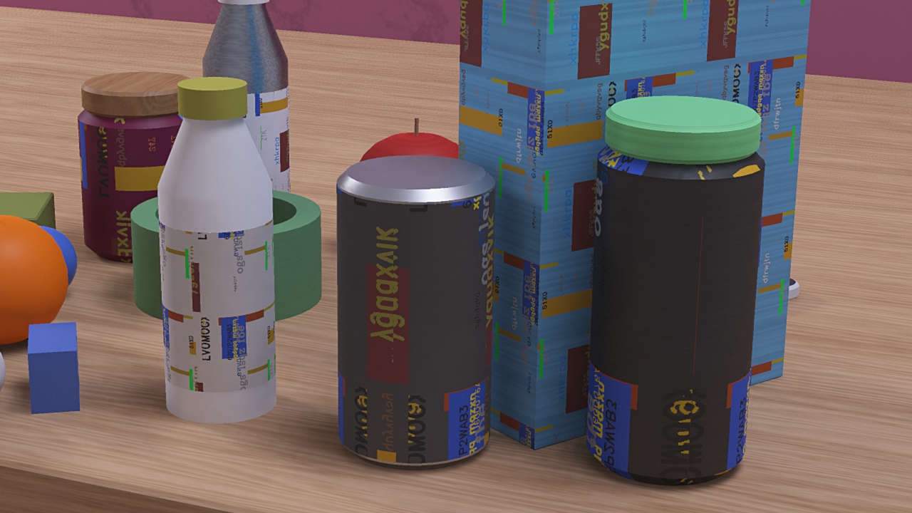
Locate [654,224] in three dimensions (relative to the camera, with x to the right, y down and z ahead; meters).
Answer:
(0.078, -0.012, 0.660)

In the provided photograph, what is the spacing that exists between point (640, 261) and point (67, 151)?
0.68 m

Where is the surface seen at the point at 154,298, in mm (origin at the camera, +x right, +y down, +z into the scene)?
(-159, 22, 885)

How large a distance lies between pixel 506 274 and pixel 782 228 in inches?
5.88

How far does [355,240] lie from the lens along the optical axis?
685 mm

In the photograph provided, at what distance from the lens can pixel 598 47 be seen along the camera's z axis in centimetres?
69.4

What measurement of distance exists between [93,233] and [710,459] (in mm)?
438

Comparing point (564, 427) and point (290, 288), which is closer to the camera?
point (564, 427)

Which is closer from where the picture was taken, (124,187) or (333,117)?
(124,187)

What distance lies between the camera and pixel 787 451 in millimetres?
732

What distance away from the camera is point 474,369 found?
2.307 feet

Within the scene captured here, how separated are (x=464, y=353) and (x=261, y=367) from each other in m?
0.11

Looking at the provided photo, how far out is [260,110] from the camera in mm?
989

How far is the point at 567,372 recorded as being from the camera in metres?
0.73

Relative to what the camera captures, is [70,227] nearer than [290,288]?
No

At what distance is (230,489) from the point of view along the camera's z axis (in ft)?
2.25

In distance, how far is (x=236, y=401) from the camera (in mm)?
752
